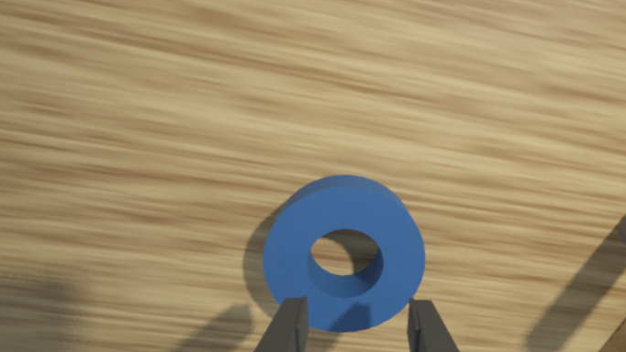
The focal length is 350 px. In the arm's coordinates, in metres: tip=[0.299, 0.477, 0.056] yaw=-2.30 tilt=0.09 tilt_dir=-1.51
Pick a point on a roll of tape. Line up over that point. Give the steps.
Roll of tape: pixel (358, 289)
Going straight down, the gripper lands at: (352, 257)
Error right in the picture ≈ 0.002 m
Error up in the picture ≈ -0.008 m
Picture right, in the arm's axes = (cos(yaw), sin(yaw)) = (cos(-2.30), sin(-2.30)) = (-0.666, -0.746)
Picture up, in the arm's axes = (-sin(yaw), cos(yaw)) = (0.746, -0.666)
Move = error right * picture right + error up * picture up = 0.002 * (-0.666, -0.746) + (-0.008) * (0.746, -0.666) = (-0.007, 0.004) m
Target = tip + move = (0.299, 0.477) + (-0.007, 0.004) = (0.292, 0.481) m
Length of the move = sqrt((-0.007)^2 + 0.004^2) = 0.008 m
Lined up already (within 0.02 m)? 0.008 < 0.02, so yes
